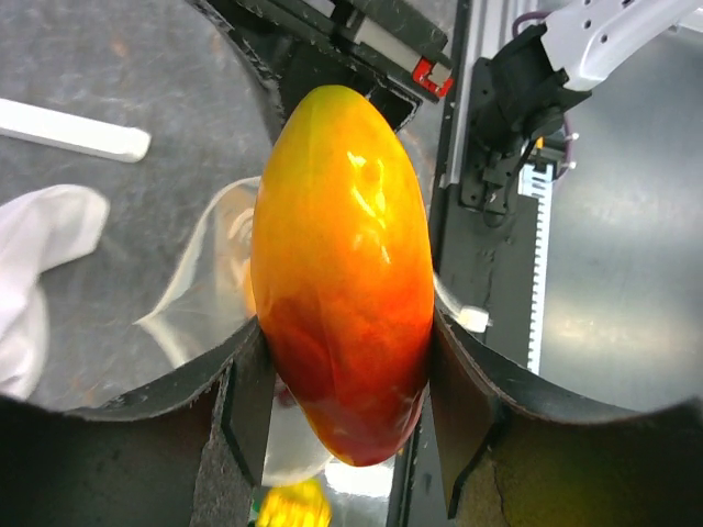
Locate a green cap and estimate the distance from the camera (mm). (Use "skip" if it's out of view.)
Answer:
skip
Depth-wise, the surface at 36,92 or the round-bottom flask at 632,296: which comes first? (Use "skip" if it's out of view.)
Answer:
skip
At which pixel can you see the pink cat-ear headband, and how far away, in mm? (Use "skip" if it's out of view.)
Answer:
skip
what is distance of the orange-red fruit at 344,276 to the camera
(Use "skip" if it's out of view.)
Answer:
101 mm
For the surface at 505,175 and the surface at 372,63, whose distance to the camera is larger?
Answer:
The surface at 505,175
